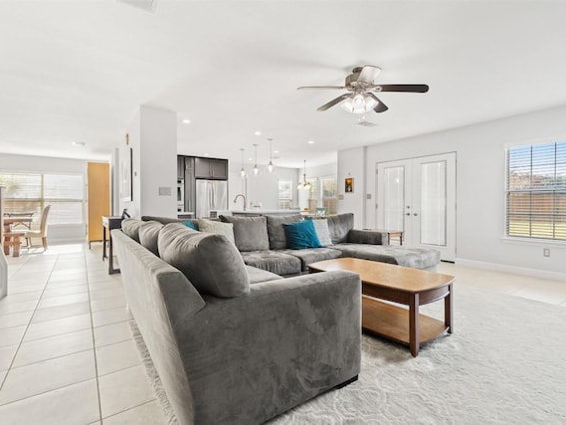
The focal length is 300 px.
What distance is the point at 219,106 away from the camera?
4163 millimetres

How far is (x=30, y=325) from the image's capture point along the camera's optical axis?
8.56 ft

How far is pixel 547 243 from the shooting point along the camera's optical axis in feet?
13.4

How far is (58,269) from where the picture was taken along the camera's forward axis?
4.82 m

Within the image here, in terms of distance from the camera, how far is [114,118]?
4828mm

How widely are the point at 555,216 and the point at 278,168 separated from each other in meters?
7.72

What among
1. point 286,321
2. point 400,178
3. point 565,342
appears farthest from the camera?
point 400,178

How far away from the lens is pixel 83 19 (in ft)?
7.44

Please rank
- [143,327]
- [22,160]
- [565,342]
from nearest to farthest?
[143,327] → [565,342] → [22,160]

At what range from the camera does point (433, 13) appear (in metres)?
2.09

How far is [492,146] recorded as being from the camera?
4677 mm

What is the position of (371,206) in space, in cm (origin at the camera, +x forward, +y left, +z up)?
(679, -206, 14)

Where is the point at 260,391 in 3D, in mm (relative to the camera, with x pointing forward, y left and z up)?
(1316, 98, -788)

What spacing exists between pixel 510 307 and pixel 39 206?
1053 centimetres

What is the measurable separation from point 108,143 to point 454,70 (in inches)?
263

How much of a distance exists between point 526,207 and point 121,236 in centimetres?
533

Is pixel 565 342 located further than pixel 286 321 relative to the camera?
Yes

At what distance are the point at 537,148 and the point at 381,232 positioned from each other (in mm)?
2612

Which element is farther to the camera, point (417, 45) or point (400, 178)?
point (400, 178)

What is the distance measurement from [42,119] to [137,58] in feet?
10.7

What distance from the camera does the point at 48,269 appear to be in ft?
15.9

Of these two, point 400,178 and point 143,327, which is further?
point 400,178

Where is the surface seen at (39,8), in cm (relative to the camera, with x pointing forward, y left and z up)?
(217, 171, 143)
